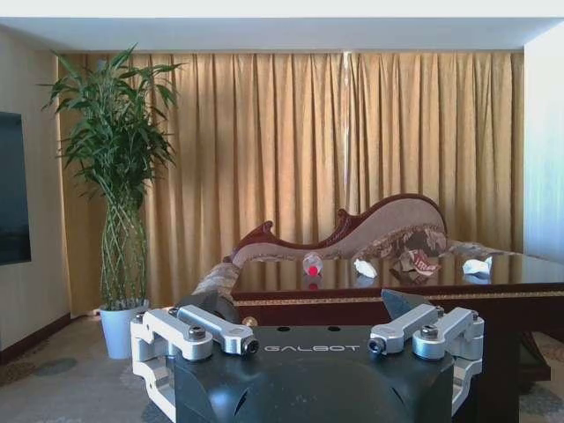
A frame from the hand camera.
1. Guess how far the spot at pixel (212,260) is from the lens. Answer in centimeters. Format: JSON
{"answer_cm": 319.1}
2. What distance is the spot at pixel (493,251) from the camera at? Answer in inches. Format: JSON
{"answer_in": 80.5}
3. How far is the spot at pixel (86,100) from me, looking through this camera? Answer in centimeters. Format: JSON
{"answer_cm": 223.2}
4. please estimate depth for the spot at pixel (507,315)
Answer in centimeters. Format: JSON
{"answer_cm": 103.3}
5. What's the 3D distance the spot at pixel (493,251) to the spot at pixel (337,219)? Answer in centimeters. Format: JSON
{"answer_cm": 136.7}
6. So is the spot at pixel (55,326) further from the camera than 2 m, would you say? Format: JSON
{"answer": true}
